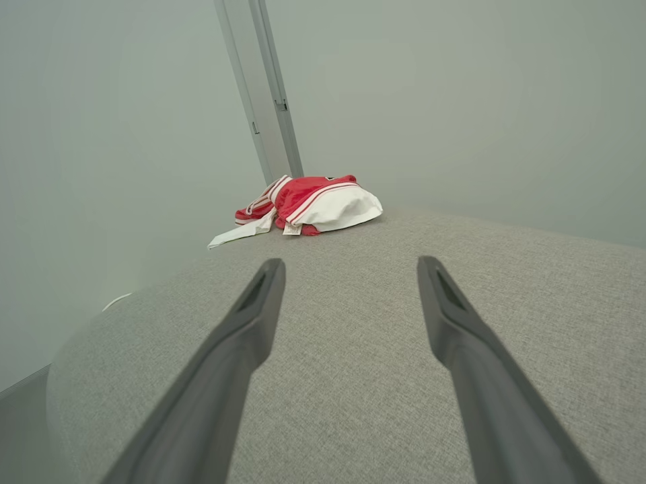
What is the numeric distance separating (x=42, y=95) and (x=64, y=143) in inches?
3.69

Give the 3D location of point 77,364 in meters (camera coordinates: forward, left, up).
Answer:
(0.350, 0.257, -0.128)

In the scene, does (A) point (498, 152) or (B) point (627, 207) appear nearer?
(B) point (627, 207)

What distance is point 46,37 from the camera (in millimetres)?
619

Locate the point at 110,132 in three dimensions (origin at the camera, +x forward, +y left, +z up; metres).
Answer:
(0.714, 0.454, 0.233)

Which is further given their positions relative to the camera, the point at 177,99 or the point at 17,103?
the point at 177,99

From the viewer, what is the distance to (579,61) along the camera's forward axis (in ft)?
1.469

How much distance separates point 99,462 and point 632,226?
27.52 inches

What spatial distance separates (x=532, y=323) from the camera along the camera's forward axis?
0.245 meters

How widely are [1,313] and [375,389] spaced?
79.5cm

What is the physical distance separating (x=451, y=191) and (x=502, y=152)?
0.129 meters

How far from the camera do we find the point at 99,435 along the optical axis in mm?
260

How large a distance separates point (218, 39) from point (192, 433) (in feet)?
3.125

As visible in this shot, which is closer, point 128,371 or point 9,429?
point 128,371

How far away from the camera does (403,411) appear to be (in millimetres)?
209

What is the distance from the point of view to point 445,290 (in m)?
0.093

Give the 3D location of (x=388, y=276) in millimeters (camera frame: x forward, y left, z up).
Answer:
(332, -66, -35)

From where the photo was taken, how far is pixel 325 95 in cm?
81.6

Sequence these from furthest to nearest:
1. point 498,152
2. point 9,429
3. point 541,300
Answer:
1. point 9,429
2. point 498,152
3. point 541,300

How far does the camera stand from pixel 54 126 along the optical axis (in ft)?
2.147

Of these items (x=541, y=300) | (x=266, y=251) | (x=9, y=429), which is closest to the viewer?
(x=541, y=300)

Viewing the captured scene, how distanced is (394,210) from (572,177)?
309mm

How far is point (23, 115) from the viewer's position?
24.48 inches
